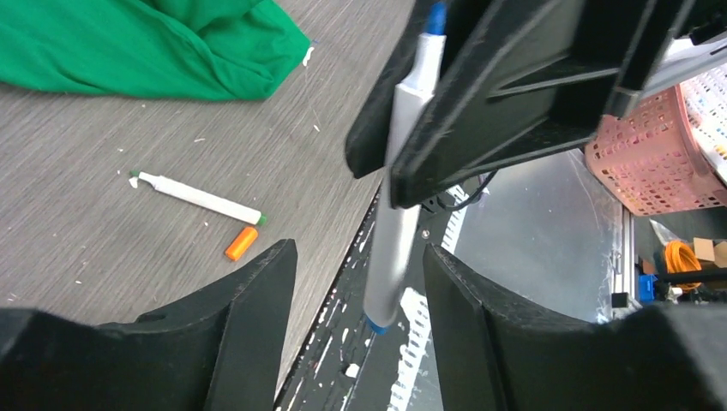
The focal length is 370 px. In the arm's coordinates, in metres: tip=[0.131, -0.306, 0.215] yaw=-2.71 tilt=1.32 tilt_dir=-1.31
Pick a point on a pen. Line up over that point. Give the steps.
Pen: at (394, 229)
Spot straight below the gripper: (226, 307)
Error right in the image: about -0.015 m (as if seen from straight overhead; perspective puts the point's pixel right of the landing spot)
Error up in the image: about -0.005 m (as if seen from straight overhead; perspective puts the point's pixel above the landing spot)
Image right, in the arm's axes = (cos(yaw), sin(yaw)) = (cos(-2.71), sin(-2.71)) = (-0.908, -0.418)
Image up, in the arm's axes = (-sin(yaw), cos(yaw)) = (0.418, -0.908)
Move = error right * image right + error up * image up = -0.015 * (-0.908, -0.418) + (-0.005) * (0.418, -0.908) = (0.012, 0.011) m
Goal = tip + move = (0.131, -0.306) + (0.012, 0.011) = (0.143, -0.295) m
Length of the move = sqrt(0.012^2 + 0.011^2) = 0.016 m
Lined up already (within 0.02 m)? 0.016 < 0.02, so yes
